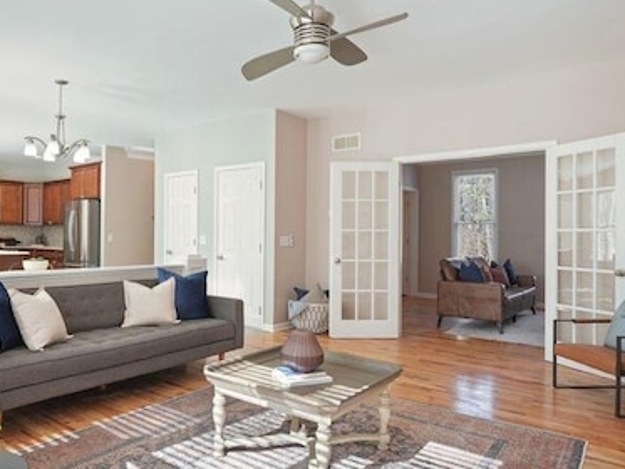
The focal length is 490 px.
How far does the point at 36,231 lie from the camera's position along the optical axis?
9857 mm

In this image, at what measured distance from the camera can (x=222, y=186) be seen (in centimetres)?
648

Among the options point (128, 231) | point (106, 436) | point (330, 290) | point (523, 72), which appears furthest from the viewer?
point (128, 231)

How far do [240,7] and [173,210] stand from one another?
14.0 feet

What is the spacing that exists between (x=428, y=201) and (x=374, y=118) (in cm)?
408

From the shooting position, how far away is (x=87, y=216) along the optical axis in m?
7.98

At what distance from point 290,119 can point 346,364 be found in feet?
13.0

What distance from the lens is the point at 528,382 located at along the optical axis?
4.20 metres

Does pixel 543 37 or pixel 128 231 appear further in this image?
pixel 128 231

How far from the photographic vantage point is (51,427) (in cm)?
285

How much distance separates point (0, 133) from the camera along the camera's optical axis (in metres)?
6.90

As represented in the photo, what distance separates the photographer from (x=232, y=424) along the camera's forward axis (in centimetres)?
301

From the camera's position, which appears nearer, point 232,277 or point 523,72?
point 523,72

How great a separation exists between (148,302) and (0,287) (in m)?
1.11

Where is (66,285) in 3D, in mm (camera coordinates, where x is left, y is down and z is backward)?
(1944, 401, -3696)

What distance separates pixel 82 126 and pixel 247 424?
17.3 ft

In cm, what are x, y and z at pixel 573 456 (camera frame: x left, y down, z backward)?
(-138, 119, -282)

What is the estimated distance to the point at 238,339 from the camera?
432 cm

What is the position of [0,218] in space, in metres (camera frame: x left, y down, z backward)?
(6.02, -0.31, -8.93)

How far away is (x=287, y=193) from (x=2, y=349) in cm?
384

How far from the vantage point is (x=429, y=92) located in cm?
553

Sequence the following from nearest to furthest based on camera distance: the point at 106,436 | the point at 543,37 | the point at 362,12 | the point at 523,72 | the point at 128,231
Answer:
1. the point at 106,436
2. the point at 362,12
3. the point at 543,37
4. the point at 523,72
5. the point at 128,231

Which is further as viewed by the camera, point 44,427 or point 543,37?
point 543,37
